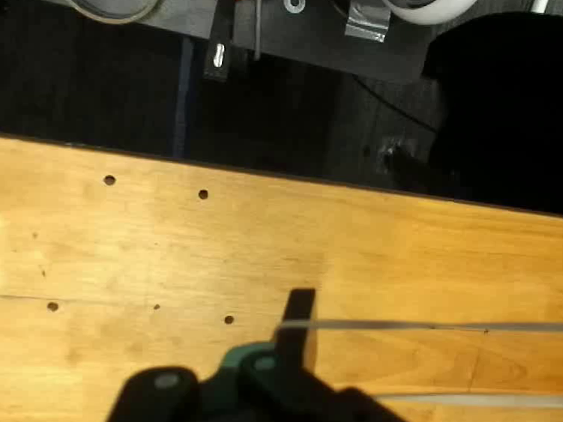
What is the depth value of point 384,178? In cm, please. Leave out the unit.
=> 135.0
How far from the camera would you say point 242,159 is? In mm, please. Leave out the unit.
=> 1312
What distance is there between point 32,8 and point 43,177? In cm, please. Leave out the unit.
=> 83.9
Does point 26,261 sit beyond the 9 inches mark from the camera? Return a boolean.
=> True
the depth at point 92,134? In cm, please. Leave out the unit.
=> 127.3
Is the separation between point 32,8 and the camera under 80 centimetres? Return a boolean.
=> False
